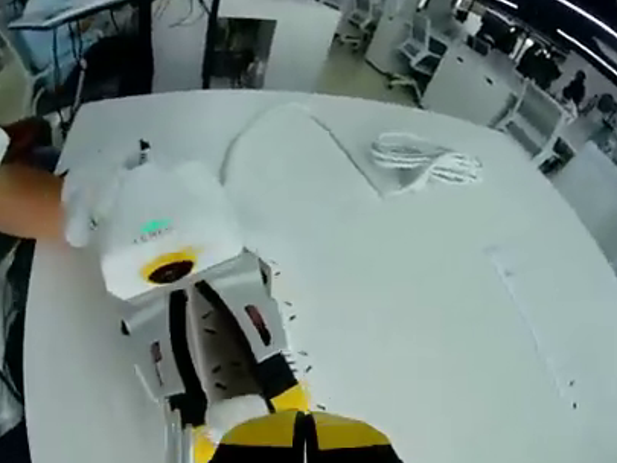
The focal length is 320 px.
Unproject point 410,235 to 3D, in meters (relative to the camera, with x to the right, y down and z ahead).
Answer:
(0.133, 0.003, 0.408)

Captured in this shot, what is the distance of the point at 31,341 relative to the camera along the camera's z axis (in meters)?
0.19

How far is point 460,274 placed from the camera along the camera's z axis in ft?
1.27

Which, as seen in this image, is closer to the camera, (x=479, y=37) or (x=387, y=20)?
(x=387, y=20)

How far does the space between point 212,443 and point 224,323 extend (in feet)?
0.32

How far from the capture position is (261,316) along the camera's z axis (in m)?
0.19

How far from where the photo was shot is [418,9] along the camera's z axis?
289.4 cm

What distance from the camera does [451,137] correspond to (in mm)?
700

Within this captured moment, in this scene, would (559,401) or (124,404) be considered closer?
(124,404)

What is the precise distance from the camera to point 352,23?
360.2 cm

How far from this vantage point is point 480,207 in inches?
20.35

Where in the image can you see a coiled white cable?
(427, 159)

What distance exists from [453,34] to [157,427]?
4742 mm

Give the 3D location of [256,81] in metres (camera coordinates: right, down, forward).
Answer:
(-0.343, -1.031, 2.012)

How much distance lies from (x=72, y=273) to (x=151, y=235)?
0.21 m

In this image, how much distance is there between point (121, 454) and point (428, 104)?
3278 mm

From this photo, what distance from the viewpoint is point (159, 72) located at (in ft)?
5.24

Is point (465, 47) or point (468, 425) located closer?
point (468, 425)
